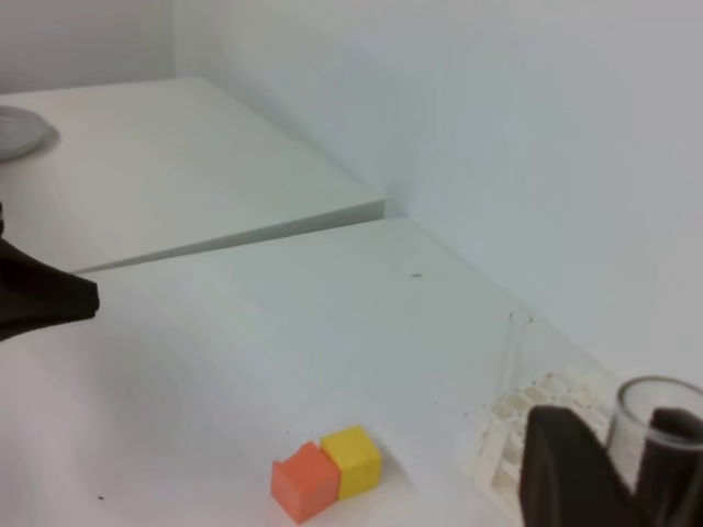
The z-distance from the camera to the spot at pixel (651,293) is 60 cm.
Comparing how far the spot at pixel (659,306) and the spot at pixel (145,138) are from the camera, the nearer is the spot at pixel (659,306).
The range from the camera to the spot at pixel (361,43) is 91 cm.
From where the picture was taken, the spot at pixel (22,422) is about 51 cm away.
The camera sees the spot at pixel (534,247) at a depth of 71 cm.
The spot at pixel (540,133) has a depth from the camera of 67 cm.
